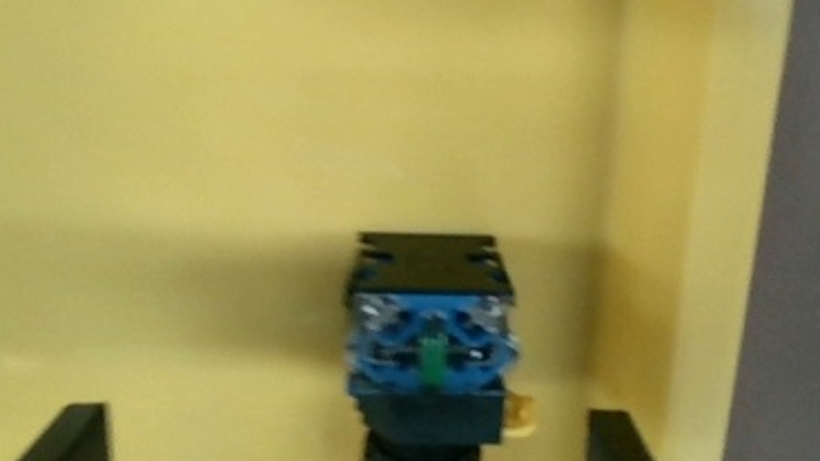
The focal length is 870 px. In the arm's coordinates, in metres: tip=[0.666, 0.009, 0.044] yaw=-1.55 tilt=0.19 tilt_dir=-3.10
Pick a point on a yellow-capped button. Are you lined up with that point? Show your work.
Yellow-capped button: pixel (428, 417)
Going straight down, the gripper lands at: (360, 373)
Error right in the image: about 0.015 m
Error up in the image: about -0.009 m
Image right, in the arm's axes = (cos(yaw), sin(yaw)) = (cos(-1.55), sin(-1.55)) = (0.021, -1.000)
Image up, in the arm's axes = (-sin(yaw), cos(yaw)) = (1.000, 0.021)
Move = error right * image right + error up * image up = 0.015 * (0.021, -1.000) + (-0.009) * (1.000, 0.021) = (-0.009, -0.015) m
New position = tip + move = (0.666, 0.009) + (-0.009, -0.015) = (0.657, -0.006) m
Length of the move = sqrt((-0.009)^2 + (-0.015)^2) = 0.017 m
Lined up (within 0.02 m)? 0.017 < 0.02, so yes
